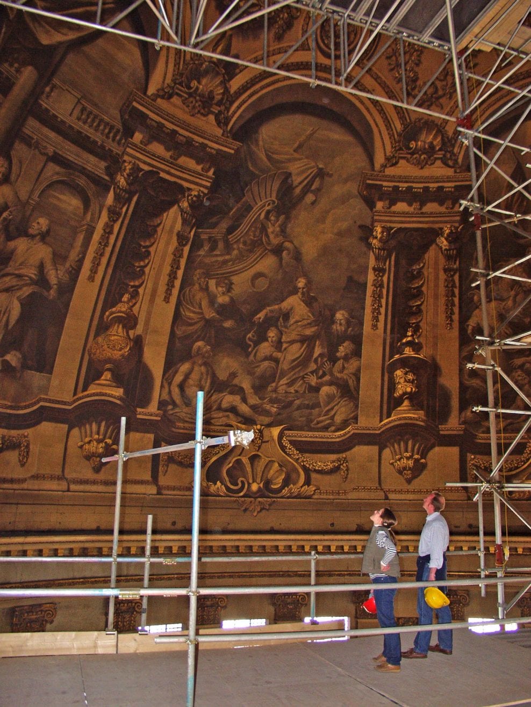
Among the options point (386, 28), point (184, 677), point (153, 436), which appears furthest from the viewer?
point (153, 436)

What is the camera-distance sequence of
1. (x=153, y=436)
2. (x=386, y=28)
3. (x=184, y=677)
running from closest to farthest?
1. (x=184, y=677)
2. (x=386, y=28)
3. (x=153, y=436)

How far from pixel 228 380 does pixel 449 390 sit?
433cm

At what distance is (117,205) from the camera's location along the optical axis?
1136 centimetres

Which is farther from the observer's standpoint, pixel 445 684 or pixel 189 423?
pixel 189 423

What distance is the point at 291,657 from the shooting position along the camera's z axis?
642 centimetres

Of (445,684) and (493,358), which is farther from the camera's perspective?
(493,358)

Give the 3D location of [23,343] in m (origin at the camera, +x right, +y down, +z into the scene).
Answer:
(-3.76, -0.16, 10.47)

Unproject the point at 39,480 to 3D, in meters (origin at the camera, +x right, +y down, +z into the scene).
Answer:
(-3.50, 1.97, 10.43)

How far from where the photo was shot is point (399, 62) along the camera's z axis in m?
12.2

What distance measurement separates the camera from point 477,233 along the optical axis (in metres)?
9.77

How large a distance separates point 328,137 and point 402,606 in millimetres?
8829

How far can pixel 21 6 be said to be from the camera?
7602 mm

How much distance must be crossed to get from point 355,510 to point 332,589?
7385 mm

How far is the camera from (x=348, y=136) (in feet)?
41.8

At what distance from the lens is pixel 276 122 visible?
489 inches

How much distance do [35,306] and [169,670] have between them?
654 centimetres

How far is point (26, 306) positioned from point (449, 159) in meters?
8.09

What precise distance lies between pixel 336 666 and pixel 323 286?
26.4 feet

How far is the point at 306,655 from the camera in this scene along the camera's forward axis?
21.3 feet

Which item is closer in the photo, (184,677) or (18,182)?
(184,677)

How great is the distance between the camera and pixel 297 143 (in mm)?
12664

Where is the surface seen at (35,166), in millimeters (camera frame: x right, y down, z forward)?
(-3541, -2875, 10352)
